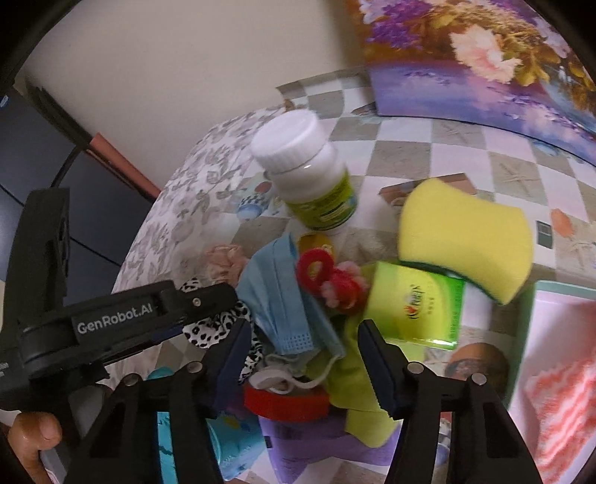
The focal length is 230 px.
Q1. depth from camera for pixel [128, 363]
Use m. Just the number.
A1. 0.269

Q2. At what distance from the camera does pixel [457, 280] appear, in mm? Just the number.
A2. 121

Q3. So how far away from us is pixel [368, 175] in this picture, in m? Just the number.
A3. 0.215

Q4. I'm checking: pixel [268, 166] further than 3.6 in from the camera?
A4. Yes

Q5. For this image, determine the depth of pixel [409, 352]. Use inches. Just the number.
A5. 5.3

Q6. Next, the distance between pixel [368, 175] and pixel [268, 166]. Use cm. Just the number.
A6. 12.2

